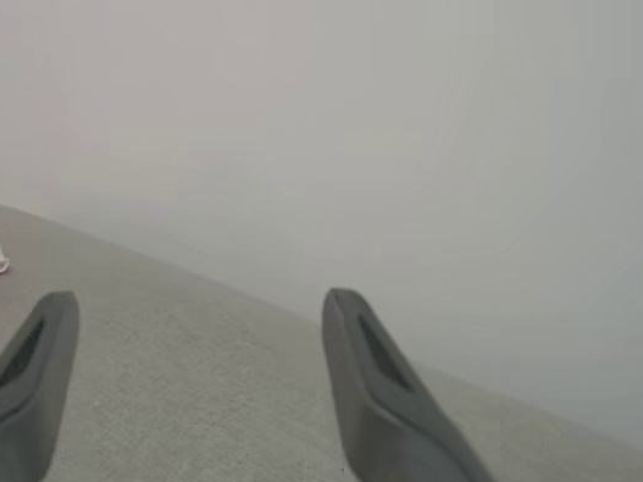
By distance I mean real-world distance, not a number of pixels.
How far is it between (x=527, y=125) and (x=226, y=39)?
26.7cm

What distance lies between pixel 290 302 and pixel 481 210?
0.20 meters

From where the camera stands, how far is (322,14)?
515 mm

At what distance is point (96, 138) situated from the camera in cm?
66.1

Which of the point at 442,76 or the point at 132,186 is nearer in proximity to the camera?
the point at 442,76

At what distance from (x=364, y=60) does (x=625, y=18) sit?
180 millimetres

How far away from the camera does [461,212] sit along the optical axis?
53.1cm

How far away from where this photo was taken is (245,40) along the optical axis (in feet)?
1.80

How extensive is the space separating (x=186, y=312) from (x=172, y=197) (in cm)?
24.1

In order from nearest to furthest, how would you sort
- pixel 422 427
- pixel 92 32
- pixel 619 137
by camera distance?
1. pixel 422 427
2. pixel 619 137
3. pixel 92 32

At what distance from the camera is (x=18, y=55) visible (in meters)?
0.68

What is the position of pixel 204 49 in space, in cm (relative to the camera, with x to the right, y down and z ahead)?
(-11.1, -18.5, 56.7)

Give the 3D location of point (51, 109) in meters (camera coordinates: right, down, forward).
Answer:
(-0.323, -0.159, 0.678)

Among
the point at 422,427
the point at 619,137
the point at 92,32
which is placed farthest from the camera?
the point at 92,32

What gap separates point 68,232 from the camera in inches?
20.85

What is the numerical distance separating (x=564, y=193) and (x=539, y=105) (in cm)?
6.8

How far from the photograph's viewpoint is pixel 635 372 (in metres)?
0.53

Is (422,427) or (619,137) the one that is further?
(619,137)

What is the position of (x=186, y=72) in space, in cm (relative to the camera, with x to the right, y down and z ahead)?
(-13.3, -16.7, 58.3)

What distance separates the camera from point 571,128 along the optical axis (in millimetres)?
482

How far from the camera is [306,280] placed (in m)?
0.61

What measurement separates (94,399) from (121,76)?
0.41 meters
